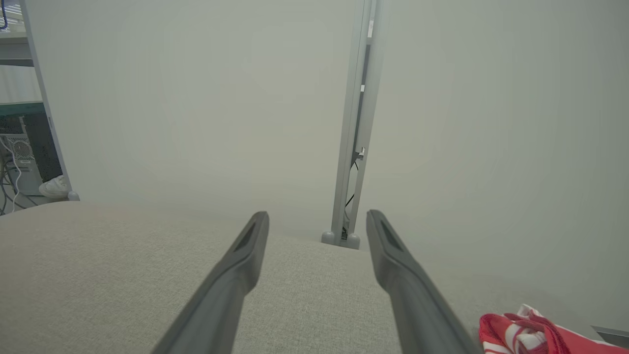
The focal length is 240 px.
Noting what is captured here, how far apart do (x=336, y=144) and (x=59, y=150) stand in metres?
0.97

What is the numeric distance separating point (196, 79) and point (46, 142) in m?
1.01

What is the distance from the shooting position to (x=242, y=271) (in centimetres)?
7.6

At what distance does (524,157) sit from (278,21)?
654 mm

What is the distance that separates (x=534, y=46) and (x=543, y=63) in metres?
0.04

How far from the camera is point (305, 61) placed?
1.933ft

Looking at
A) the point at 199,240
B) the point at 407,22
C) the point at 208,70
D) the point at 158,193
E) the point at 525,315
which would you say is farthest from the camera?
the point at 158,193

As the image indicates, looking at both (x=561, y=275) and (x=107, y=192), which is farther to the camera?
(x=107, y=192)

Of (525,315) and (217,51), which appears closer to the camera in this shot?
(525,315)

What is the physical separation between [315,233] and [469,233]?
409 millimetres

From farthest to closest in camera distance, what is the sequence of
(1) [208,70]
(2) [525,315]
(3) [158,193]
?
(3) [158,193], (1) [208,70], (2) [525,315]

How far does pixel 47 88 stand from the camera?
0.74 m

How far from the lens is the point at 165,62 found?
64.8 cm

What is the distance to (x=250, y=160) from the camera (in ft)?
2.27

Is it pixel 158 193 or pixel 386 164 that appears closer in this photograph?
pixel 386 164

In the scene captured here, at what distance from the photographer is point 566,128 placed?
50.7 cm

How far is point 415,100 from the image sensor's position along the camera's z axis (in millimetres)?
569

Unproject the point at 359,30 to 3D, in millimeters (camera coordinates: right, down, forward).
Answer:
(107, -335, 553)

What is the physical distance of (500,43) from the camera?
19.53 inches

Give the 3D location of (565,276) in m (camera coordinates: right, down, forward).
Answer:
(0.650, 0.260, 0.591)

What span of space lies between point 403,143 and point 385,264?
22.44 inches

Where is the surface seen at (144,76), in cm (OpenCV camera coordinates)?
(-47.7, -27.9, 67.1)

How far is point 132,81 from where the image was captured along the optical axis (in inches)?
26.83
